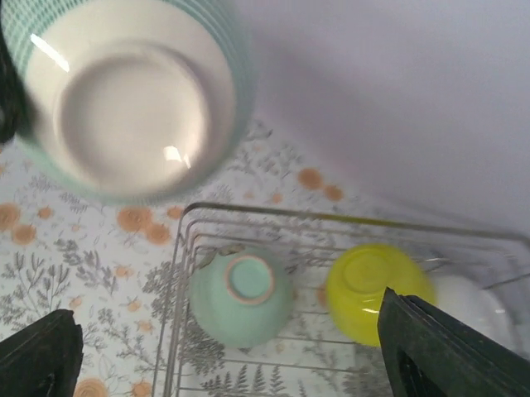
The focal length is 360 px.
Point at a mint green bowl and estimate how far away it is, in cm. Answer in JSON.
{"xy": [36, 24], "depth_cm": 10.5}
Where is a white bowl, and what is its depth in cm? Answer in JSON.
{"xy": [469, 303], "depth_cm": 35.1}
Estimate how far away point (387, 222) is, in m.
0.415
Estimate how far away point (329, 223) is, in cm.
50.8
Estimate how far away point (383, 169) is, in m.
0.475
